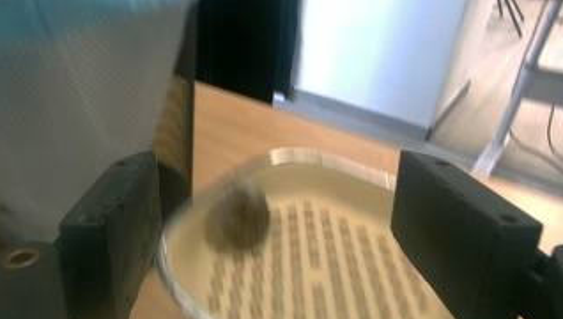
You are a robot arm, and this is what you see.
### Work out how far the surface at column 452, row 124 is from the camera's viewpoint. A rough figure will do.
1.9 metres

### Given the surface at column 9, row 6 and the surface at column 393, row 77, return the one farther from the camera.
the surface at column 393, row 77

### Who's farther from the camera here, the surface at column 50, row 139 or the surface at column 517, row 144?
the surface at column 517, row 144

